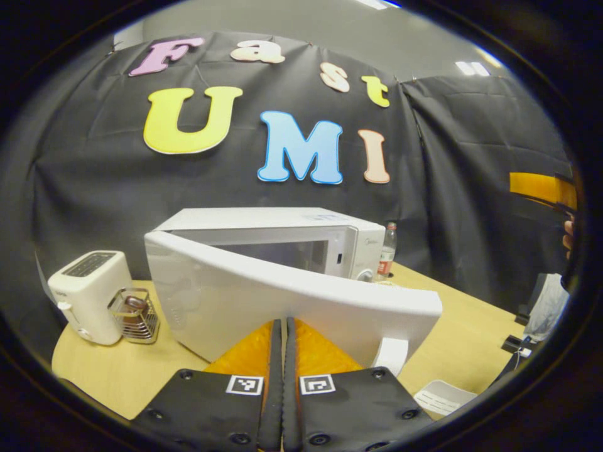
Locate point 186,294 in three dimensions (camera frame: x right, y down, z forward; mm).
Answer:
(-135, 93, 199)

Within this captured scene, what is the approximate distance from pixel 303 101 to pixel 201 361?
103.4 cm

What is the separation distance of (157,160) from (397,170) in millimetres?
1134

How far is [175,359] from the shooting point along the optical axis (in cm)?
25.3

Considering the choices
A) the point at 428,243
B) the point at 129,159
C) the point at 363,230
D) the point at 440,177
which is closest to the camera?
the point at 363,230

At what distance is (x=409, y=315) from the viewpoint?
0.350 ft

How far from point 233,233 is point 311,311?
202 millimetres

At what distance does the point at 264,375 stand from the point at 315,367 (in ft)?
0.087

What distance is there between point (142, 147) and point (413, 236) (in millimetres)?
1381

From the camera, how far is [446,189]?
2.971 feet

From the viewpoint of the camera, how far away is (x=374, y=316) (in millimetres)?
117

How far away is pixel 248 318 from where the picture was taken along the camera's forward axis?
0.533 ft

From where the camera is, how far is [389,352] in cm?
9.9

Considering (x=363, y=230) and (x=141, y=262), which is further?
(x=141, y=262)

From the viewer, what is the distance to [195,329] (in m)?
0.218

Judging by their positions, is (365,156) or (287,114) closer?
(287,114)

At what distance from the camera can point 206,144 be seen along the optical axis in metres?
0.572

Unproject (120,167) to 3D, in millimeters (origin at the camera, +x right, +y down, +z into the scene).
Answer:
(-584, -226, 429)

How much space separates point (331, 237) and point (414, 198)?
0.935 meters

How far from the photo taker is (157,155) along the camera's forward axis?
0.495m

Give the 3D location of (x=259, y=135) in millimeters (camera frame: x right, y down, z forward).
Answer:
(-146, -378, 660)

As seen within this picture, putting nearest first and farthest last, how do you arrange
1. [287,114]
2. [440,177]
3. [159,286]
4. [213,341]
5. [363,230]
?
[213,341] → [159,286] → [363,230] → [287,114] → [440,177]

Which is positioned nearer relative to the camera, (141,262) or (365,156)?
(141,262)
